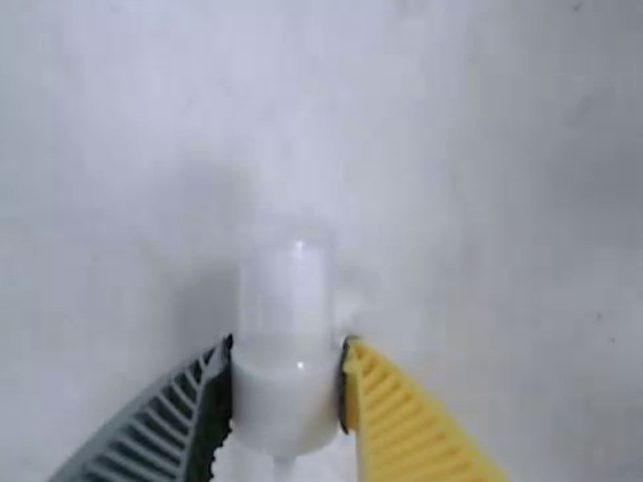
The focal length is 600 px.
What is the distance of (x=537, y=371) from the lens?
14.1 cm

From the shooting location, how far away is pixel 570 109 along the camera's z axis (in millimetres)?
136

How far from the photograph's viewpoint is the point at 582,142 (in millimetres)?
136

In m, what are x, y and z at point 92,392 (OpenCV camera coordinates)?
(-0.057, 0.038, 0.145)

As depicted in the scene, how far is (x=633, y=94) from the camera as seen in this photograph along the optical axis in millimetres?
136

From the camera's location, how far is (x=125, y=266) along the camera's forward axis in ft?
0.468

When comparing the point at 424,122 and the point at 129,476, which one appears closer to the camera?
the point at 129,476

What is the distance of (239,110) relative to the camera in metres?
0.139

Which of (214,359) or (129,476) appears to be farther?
(214,359)

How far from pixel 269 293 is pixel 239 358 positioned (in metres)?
0.014

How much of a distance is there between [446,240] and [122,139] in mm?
79

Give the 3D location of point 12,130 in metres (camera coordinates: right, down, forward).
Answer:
(-0.073, -0.026, 0.140)

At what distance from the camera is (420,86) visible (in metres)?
0.138

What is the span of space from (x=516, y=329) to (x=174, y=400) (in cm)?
7.9

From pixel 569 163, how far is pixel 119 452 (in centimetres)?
11.0

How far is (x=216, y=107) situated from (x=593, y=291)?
96 mm

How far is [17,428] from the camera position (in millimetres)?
146

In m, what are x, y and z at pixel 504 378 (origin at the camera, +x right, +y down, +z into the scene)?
(0.042, 0.032, 0.142)

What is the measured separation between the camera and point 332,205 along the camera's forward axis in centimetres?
14.1

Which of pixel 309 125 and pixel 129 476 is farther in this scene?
pixel 309 125

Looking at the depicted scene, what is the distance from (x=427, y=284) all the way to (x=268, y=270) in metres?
0.040
